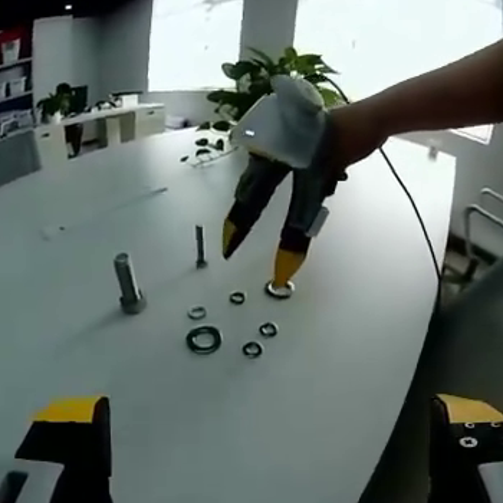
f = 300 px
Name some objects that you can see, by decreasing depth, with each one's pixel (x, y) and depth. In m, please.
- green potted plant: [250, 76]; 0.809 m
- metal bolt: [132, 301]; 0.320 m
- metal ring washer: [196, 332]; 0.306 m
- metal ring washer: [252, 349]; 0.295 m

